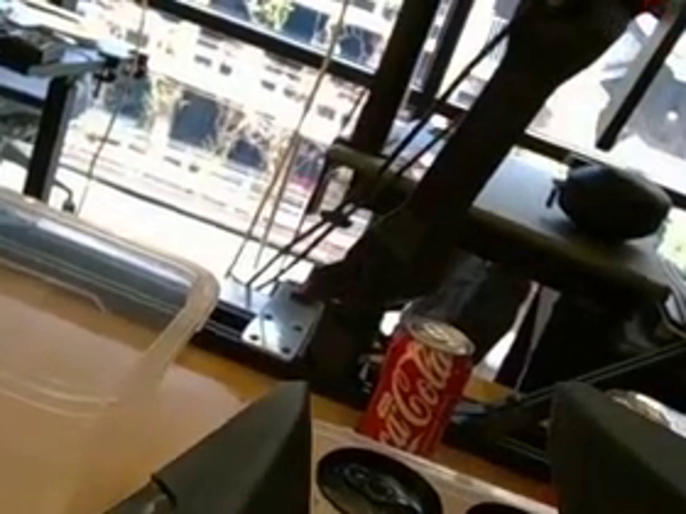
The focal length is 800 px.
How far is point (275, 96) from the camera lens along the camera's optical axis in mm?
3392

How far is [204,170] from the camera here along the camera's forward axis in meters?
3.461

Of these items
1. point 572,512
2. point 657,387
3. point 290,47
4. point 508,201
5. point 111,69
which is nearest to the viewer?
point 572,512

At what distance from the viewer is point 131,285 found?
1.722 feet

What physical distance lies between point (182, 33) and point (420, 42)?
100.34 inches

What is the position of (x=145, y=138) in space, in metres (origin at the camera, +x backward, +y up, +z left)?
(-3.441, 0.510, 0.852)

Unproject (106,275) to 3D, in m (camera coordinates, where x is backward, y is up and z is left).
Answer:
(-0.532, -0.013, 0.159)

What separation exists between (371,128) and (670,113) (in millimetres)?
2947

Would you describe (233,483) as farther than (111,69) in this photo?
No

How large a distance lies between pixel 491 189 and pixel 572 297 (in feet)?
0.663

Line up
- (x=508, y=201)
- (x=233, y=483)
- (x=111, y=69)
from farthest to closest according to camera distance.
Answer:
(x=111, y=69) > (x=508, y=201) > (x=233, y=483)

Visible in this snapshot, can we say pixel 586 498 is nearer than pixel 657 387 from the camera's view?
Yes

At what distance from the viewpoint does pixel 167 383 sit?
65.7 centimetres

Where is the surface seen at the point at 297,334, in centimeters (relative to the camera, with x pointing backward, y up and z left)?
(-77.5, -7.6, 4.4)

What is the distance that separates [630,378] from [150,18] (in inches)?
119.85

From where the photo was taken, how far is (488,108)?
0.625m

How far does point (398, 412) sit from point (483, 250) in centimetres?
47.2

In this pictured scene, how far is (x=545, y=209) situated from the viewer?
1151 millimetres

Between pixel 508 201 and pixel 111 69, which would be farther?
pixel 111 69

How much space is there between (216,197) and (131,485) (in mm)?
3019

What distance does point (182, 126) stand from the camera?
342.4cm

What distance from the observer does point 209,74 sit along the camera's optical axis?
3378 millimetres

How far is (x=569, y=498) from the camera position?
0.316ft
